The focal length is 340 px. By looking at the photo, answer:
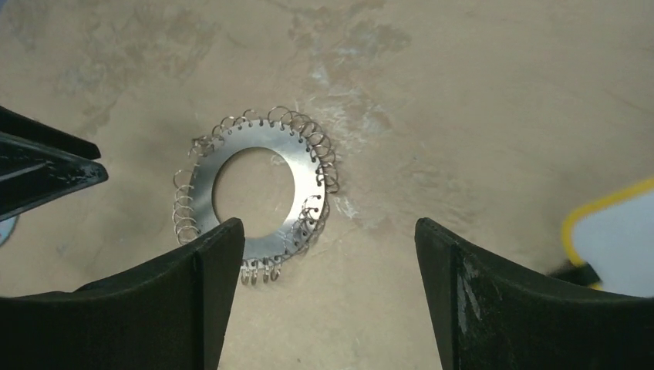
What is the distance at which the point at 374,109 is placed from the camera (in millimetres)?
299

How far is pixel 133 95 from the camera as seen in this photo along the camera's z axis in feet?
1.256

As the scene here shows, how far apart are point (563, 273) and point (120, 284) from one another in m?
0.242

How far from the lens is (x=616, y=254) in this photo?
0.621ft

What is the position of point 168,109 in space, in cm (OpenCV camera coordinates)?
(-18.0, -8.8, 36.4)

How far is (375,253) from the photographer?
27.3 centimetres

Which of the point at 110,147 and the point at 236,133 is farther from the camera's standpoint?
the point at 110,147

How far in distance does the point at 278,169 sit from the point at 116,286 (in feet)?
0.797

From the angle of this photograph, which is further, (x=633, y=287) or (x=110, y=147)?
(x=110, y=147)

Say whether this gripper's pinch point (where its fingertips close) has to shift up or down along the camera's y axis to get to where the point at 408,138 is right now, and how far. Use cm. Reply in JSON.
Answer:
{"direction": "up", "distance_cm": 6.0}

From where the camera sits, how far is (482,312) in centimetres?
8.4

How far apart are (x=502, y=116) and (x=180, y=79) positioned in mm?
328

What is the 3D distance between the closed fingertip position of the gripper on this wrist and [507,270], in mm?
79

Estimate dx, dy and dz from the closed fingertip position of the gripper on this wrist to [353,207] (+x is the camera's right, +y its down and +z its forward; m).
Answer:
(0.019, -0.001, 0.136)

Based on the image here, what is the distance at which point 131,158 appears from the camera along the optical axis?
0.365 metres

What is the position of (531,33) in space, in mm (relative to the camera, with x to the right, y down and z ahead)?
(165, -131, 275)

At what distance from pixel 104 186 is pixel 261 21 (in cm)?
24.9

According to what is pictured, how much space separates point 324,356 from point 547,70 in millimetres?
291

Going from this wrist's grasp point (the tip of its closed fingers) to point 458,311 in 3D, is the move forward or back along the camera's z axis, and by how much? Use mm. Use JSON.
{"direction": "back", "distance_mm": 50}

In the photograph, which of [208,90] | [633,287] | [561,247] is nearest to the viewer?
[633,287]

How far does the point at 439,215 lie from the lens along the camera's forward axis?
10.47 inches

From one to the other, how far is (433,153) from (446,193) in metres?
0.036

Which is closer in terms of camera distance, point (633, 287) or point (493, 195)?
point (633, 287)

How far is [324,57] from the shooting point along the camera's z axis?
32.4cm

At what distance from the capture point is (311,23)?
336mm

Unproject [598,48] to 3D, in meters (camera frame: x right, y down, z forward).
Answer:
(0.208, -0.112, 0.259)

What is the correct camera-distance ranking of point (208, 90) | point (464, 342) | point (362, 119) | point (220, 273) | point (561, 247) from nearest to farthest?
point (464, 342)
point (220, 273)
point (561, 247)
point (362, 119)
point (208, 90)
